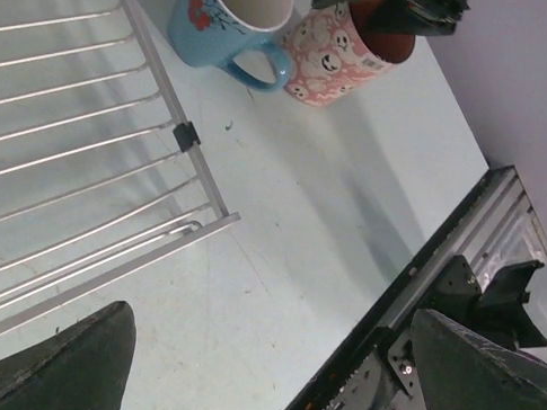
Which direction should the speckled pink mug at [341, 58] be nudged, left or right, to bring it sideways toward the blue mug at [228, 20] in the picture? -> Left
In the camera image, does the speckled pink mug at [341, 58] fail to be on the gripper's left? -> Yes
